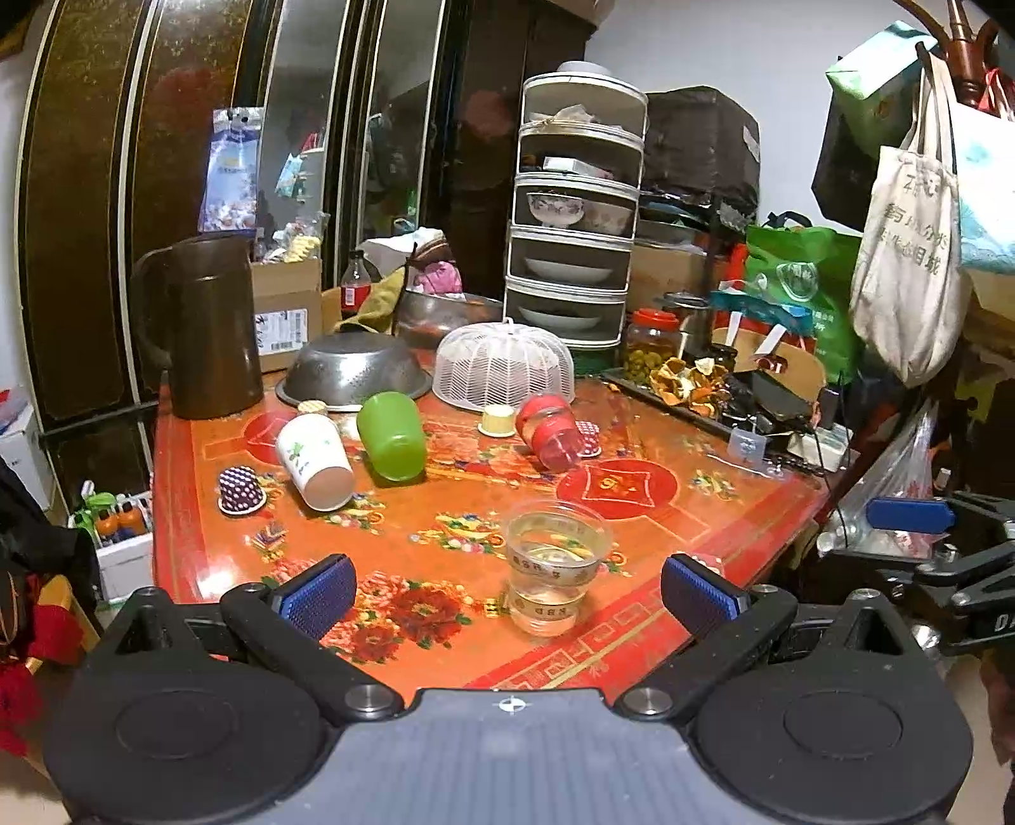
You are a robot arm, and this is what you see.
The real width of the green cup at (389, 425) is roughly 2.5 inches.
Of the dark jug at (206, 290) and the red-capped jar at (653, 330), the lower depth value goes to the dark jug.
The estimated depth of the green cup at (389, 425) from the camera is 18.8 inches.
